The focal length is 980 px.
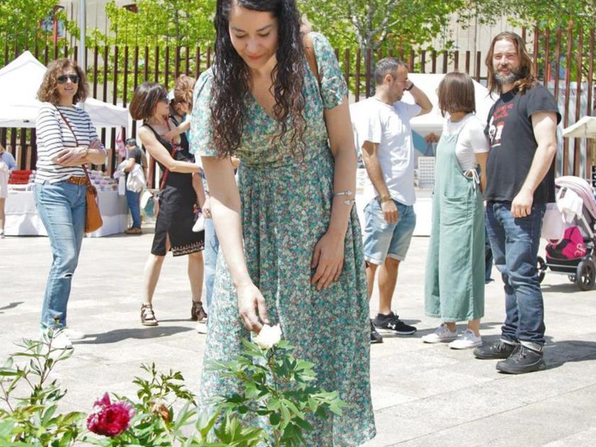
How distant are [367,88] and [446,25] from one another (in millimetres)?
12036

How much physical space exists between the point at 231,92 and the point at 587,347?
4542mm

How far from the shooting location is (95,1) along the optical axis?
1512 inches

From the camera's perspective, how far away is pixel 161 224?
741 cm

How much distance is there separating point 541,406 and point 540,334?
0.94 metres

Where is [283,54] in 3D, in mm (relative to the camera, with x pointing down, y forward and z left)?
(-522, 3019, 44)

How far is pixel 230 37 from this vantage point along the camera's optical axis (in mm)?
3048

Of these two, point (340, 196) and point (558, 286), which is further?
point (558, 286)

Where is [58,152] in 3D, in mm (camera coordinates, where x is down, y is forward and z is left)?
(-480, 6549, 1624)

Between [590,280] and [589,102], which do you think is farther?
[589,102]

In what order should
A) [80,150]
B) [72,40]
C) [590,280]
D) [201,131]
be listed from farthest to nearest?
[72,40], [590,280], [80,150], [201,131]

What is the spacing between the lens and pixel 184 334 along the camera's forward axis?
23.5 ft

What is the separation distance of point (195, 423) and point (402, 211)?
488 cm

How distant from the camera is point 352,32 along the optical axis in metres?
28.7

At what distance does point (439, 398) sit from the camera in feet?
17.3

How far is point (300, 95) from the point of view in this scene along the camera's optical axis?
3072 mm

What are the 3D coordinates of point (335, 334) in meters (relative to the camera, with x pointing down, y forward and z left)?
(0.37, 3.29, -0.12)

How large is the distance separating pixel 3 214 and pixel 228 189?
14609mm

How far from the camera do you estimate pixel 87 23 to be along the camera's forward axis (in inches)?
1509

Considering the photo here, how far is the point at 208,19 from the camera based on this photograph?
30.7 m

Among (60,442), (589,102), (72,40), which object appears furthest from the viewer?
(72,40)

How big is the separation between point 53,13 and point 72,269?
2890 cm

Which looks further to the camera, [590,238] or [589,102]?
[589,102]
